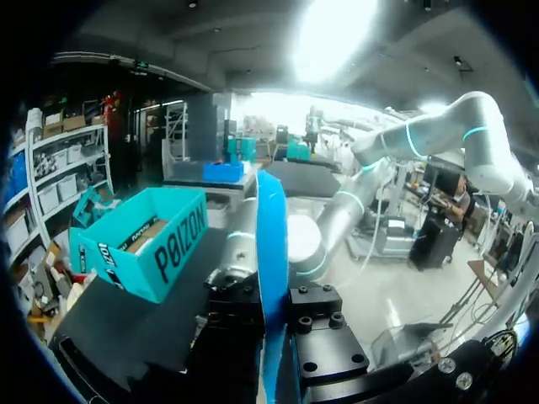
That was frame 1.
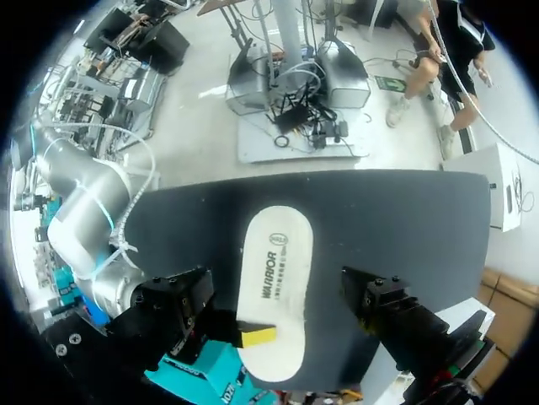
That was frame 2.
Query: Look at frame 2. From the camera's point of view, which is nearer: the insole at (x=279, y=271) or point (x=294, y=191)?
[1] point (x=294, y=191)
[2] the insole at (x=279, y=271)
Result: 2
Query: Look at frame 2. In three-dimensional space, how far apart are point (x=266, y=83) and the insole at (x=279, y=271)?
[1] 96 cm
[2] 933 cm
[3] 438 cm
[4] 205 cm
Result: 1
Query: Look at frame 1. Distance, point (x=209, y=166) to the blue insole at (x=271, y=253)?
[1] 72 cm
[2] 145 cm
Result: 2
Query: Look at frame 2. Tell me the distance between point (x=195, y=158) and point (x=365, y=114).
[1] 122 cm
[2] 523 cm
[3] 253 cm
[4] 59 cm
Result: 1
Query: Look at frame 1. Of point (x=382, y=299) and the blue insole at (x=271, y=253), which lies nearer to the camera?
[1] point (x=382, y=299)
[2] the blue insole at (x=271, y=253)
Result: 2
